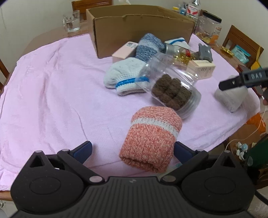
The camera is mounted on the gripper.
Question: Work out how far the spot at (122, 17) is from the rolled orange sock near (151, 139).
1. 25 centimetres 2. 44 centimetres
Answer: 1.

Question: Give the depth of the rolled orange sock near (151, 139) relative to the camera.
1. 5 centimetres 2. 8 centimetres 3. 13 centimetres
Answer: 3.

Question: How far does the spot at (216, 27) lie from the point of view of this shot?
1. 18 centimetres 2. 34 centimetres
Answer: 2.

